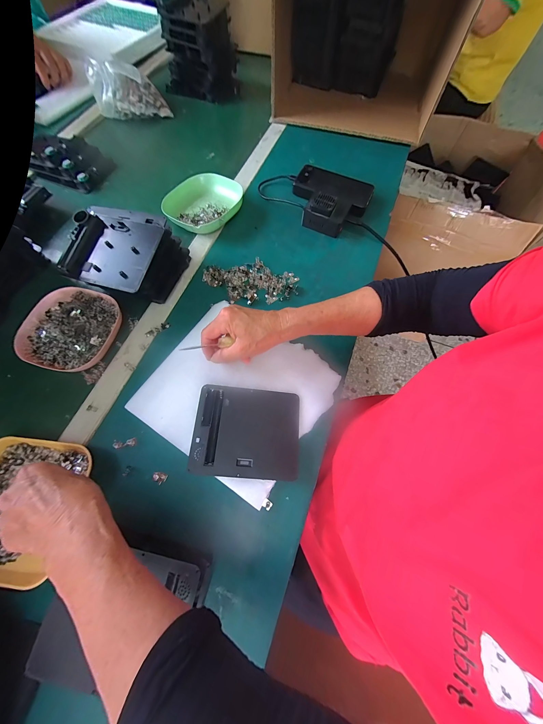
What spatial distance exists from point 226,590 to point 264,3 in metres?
1.233

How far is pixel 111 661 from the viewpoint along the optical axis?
154 millimetres

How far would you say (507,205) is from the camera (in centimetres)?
96.5

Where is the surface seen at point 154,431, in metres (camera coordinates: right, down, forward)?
(-0.157, 0.093, 0.335)

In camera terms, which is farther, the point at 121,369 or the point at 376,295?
the point at 121,369

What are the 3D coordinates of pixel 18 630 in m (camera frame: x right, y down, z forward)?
(-0.257, 0.272, 0.254)

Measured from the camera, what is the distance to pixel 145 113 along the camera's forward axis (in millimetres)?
601

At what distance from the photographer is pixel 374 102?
658 mm

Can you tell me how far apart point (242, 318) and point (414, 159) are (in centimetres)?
115.5

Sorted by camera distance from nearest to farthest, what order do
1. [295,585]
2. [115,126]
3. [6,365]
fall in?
[295,585], [6,365], [115,126]

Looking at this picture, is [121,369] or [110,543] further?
[121,369]

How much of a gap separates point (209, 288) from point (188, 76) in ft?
2.067

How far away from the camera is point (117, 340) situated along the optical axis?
1.287ft

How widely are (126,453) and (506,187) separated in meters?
1.464

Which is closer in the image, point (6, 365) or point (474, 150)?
point (6, 365)

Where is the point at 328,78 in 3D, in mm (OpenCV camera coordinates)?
(146, -725, 640)

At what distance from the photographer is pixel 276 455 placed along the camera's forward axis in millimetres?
323

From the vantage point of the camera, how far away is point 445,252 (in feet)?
2.604

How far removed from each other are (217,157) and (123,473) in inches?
26.53

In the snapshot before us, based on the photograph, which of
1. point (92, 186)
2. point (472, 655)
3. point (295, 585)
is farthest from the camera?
point (92, 186)

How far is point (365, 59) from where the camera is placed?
0.573 metres

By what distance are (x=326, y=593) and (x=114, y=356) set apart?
0.448 m

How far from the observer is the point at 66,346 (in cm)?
36.4
